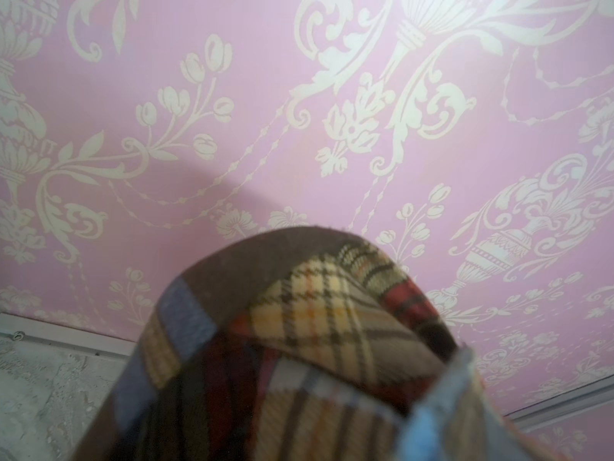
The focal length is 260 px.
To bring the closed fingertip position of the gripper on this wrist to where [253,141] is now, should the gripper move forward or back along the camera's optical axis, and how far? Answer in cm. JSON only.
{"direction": "forward", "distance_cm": 15.1}

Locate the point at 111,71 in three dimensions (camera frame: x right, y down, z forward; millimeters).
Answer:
(-161, -122, 200)

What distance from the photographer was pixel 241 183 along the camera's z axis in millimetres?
270

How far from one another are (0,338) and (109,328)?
123mm

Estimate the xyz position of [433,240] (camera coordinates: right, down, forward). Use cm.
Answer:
(16.1, 1.1, 34.5)

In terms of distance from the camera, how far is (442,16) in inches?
8.10

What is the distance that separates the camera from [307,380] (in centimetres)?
6.6

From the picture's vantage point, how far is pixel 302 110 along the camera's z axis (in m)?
0.235

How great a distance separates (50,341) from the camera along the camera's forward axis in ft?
1.155

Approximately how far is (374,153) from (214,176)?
0.542 feet

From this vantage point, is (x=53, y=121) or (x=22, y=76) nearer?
(x=22, y=76)

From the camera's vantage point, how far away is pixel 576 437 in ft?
2.259

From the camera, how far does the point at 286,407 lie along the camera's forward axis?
6.4 cm

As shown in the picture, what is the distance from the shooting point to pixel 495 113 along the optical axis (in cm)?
25.5

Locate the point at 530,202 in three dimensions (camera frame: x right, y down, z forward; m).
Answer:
(0.264, -0.031, 0.323)

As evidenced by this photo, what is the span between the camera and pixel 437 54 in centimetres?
22.1

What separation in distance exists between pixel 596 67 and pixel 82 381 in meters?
0.654

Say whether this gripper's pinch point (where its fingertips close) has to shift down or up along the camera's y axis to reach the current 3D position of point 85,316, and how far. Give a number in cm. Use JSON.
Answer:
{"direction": "down", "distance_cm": 7.2}

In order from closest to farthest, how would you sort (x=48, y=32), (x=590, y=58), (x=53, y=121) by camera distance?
1. (x=48, y=32)
2. (x=53, y=121)
3. (x=590, y=58)

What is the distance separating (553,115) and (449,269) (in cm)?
19.8

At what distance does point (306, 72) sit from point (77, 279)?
0.375 metres

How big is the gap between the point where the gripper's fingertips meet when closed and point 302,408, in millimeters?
34

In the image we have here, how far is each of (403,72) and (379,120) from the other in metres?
0.039

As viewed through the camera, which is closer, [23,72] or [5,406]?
[23,72]

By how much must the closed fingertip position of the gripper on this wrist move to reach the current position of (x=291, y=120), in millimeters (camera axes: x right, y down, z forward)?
(-8, -145, 144)

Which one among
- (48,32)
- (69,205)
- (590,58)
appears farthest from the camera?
(69,205)

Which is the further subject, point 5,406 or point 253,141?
point 5,406
